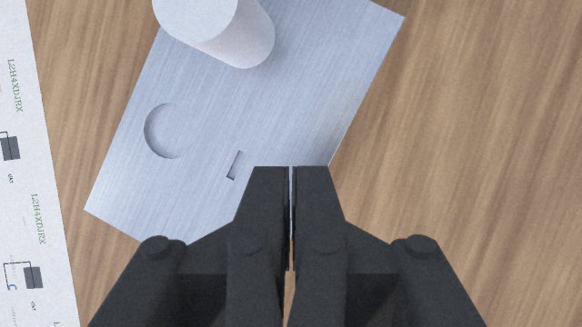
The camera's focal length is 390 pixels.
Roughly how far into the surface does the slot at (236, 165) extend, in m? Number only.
0.004
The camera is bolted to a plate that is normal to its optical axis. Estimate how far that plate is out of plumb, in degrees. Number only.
79
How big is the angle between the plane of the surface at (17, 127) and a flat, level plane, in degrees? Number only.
0
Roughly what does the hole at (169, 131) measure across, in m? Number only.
0.027
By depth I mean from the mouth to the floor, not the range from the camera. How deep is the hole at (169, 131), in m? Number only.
0.003
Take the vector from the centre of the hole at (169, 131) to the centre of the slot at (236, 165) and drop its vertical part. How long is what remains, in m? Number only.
0.037
